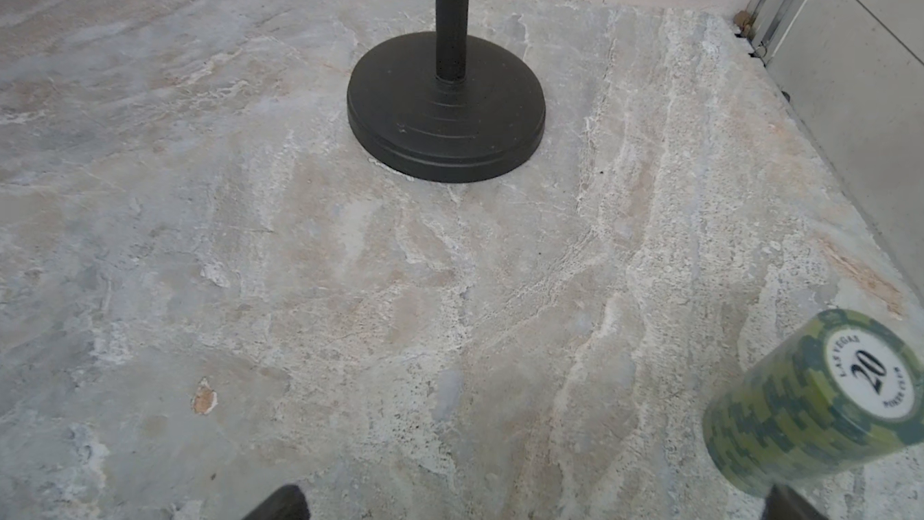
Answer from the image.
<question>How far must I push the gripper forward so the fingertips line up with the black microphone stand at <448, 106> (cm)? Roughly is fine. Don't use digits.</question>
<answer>Nineteen centimetres.</answer>
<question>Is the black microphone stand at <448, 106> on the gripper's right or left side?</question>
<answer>Left.</answer>
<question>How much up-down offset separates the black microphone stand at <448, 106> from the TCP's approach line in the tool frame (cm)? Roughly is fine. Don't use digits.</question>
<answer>Up four centimetres.</answer>
